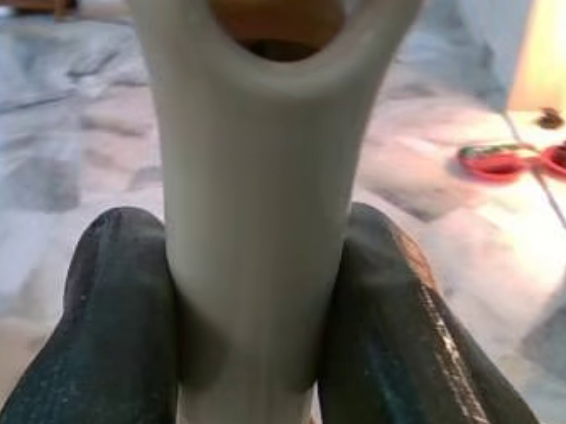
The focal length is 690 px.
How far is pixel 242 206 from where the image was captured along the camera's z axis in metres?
0.069

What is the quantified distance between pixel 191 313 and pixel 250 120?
0.027 m

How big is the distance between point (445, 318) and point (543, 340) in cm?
122.1

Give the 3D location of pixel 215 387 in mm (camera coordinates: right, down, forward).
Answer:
(-9, 22, 88)

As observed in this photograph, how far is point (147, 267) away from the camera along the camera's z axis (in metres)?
0.079

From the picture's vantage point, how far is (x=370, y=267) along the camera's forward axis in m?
0.085

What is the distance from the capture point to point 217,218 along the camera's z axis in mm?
71

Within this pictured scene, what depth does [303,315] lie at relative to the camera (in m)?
0.081

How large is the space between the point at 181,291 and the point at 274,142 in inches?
0.94

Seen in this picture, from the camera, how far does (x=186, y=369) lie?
0.086 metres

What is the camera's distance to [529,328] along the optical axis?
4.043 ft

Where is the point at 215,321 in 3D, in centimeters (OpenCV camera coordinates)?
(-0.8, 1.3, 8.0)

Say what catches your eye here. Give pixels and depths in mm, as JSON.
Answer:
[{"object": "broom handle", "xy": [257, 164], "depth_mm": 66}]

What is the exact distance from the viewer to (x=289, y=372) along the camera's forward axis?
0.088m
